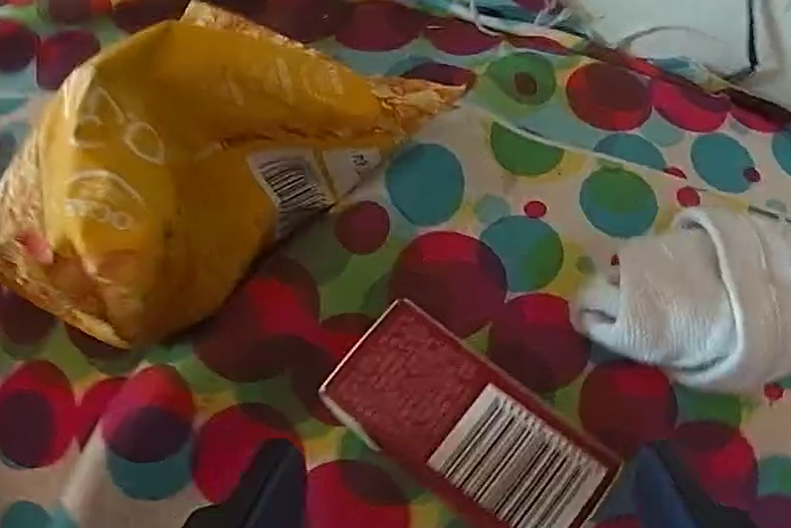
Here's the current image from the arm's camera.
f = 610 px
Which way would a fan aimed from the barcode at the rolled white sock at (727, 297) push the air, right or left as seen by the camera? right
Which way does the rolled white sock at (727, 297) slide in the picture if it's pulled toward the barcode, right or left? left
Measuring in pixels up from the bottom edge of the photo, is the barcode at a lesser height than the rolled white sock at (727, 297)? yes
